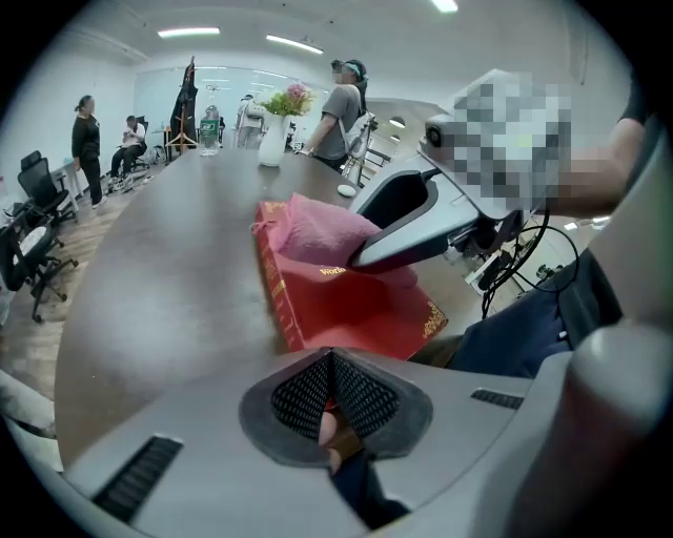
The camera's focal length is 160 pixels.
Prompt: How big is the depth gap between the book at (352,306) and the surface at (362,388)? Measure in mm. A rough figure will do.
Response: 78 mm

Prompt: Find the distance between the cloth at (314,229) and the camera. Measure in mm. A rough figure will do.
Response: 95 mm

Prompt: Find the distance between the surface at (297,331) and the camera. Measure in mm. A rough figure will do.
Response: 117 mm

Prompt: What distance separates the surface at (276,144) from the camera? Measure in mm. A rough figure will do.
Response: 505 mm

Prompt: Which one is less deep in the scene, the surface at (342,363) or the surface at (453,299)?
Response: The surface at (342,363)

Prompt: What's the distance to the surface at (233,139) from the camera position? Measure in mm. A rough figure will do.
Response: 2476 mm

Prompt: Next, the distance between the cloth at (314,229) and the book at (352,306). Measure in mm. A rough figure will do.
Response: 85 mm

